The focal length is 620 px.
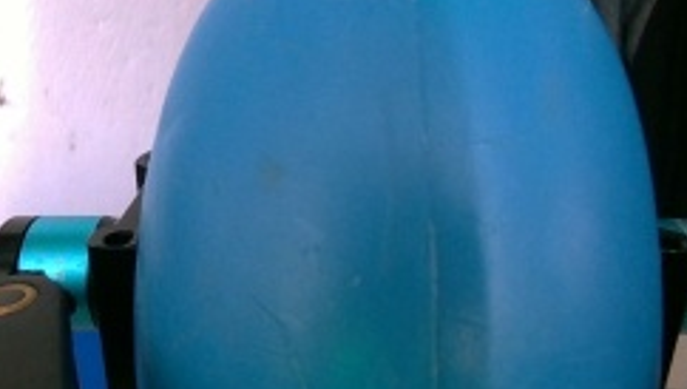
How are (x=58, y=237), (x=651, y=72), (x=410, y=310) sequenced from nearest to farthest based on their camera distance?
(x=410, y=310), (x=58, y=237), (x=651, y=72)

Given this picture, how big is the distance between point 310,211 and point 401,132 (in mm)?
13

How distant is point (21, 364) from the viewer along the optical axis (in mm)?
62

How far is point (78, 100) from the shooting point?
0.310m

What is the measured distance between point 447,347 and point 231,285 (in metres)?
0.023

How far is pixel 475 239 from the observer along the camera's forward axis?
0.207ft

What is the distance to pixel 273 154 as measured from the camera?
0.066 m

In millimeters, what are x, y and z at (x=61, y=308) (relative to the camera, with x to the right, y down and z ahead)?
(-34, 14, 73)

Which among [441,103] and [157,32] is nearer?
[441,103]

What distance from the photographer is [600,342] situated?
0.215ft

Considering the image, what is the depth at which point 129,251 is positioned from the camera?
85 millimetres

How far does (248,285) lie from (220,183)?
1.2cm

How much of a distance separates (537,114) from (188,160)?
0.128 feet

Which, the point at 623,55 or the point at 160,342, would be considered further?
the point at 623,55

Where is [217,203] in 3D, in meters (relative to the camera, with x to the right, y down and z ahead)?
(-0.014, 0.001, 0.066)

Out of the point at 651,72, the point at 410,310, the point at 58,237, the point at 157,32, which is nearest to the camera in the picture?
the point at 410,310

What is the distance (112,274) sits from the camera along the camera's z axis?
0.084 m

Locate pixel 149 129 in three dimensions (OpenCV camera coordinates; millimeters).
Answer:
(-103, -35, 320)

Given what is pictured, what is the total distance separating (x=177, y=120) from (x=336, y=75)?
0.065 ft

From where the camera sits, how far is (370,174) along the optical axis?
64mm

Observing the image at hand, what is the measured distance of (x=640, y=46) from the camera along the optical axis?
0.398 metres

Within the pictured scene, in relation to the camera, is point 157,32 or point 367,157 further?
point 157,32

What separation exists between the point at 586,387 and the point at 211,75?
0.173 ft
